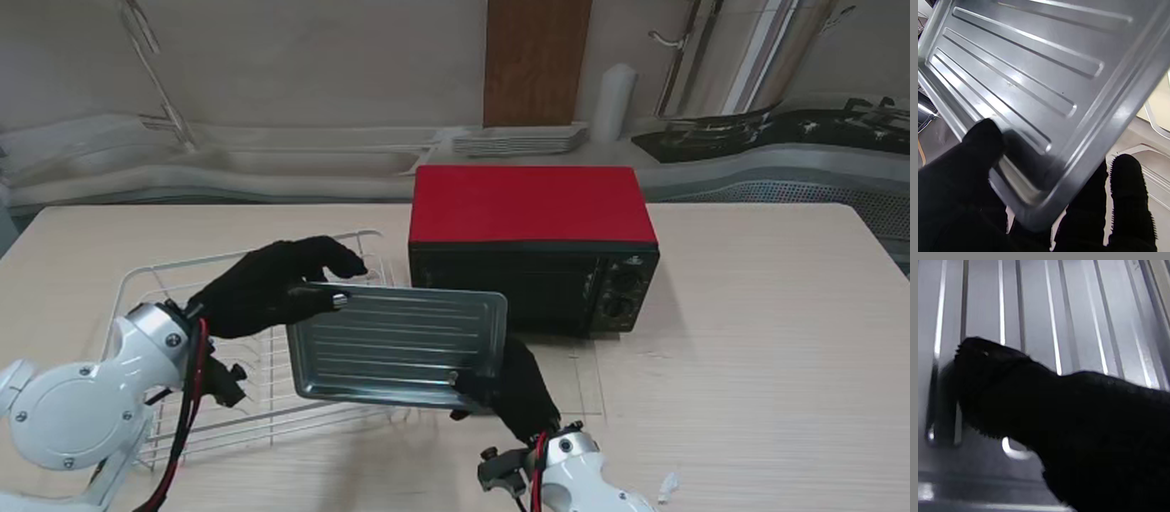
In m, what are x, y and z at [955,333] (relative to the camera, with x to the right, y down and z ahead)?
(-0.035, -0.020, 0.117)

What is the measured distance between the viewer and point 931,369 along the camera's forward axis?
105 mm

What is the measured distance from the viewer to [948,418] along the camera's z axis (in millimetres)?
101

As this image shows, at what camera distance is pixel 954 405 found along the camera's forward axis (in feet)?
0.34

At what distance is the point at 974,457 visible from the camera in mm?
100

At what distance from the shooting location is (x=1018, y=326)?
0.13 m

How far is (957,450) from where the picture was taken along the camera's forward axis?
9.8 centimetres

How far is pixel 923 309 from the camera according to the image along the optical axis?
11.3cm

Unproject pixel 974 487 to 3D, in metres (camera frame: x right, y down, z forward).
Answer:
(-0.021, 0.031, 0.096)

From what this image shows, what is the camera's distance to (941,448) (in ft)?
0.31

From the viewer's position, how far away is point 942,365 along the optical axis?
10.8 centimetres
